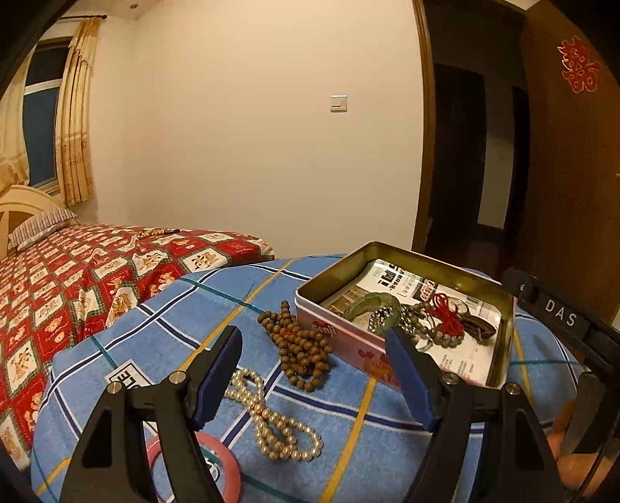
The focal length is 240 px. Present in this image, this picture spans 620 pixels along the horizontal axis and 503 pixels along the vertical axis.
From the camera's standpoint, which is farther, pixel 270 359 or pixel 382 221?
pixel 382 221

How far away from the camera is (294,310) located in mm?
258

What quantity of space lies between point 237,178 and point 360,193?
2.390 ft

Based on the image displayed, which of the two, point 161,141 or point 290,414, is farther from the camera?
point 161,141

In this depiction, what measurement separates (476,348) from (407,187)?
3.571 feet

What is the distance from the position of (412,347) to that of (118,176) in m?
2.367

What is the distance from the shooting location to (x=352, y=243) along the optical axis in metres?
1.333

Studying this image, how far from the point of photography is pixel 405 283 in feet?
0.925

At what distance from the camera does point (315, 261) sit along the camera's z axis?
34.8 centimetres

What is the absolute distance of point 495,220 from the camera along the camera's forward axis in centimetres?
229.6

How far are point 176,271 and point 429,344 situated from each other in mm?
378

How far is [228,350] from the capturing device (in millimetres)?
95

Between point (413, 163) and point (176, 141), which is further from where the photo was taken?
point (176, 141)

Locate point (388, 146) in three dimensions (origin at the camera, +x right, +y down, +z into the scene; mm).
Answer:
(376, -600, 1035)

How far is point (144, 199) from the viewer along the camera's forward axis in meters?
1.590

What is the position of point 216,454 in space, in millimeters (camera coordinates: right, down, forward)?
(-64, 126, 113)

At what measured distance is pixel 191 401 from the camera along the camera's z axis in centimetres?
6.2
